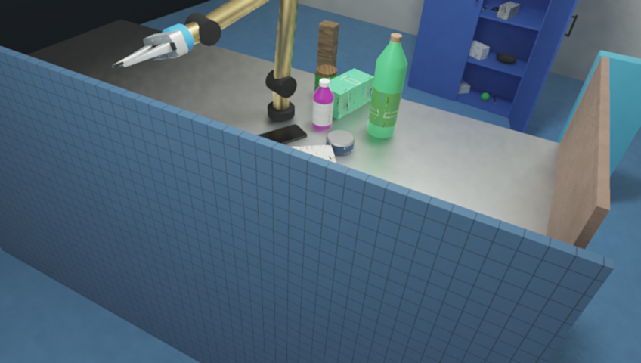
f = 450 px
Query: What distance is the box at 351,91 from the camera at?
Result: 145 cm
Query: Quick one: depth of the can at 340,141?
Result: 130 cm
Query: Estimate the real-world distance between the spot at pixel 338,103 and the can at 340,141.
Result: 18 cm
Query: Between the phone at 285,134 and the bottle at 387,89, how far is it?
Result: 33 cm
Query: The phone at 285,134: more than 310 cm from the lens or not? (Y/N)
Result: N
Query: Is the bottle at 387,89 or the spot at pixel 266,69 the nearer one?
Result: the bottle at 387,89
